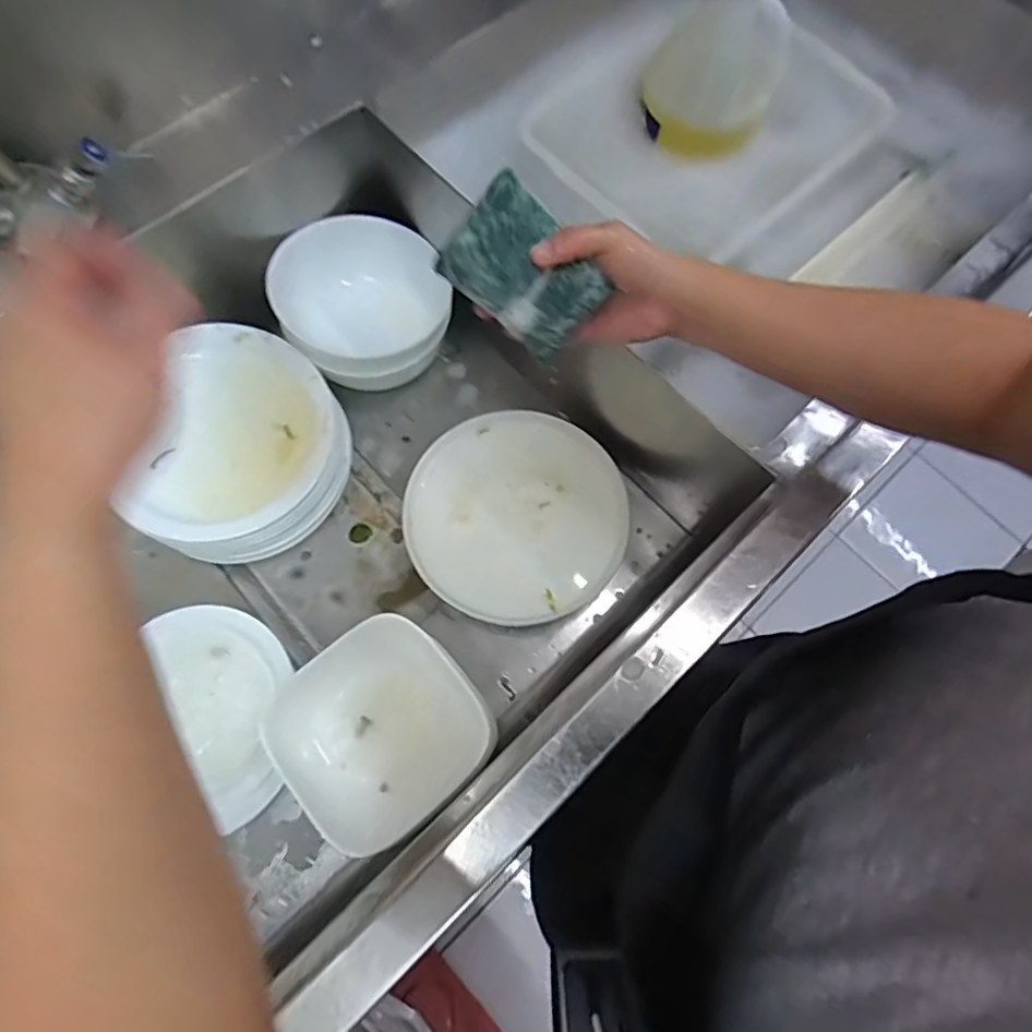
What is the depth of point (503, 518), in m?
0.65
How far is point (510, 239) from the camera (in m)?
0.41
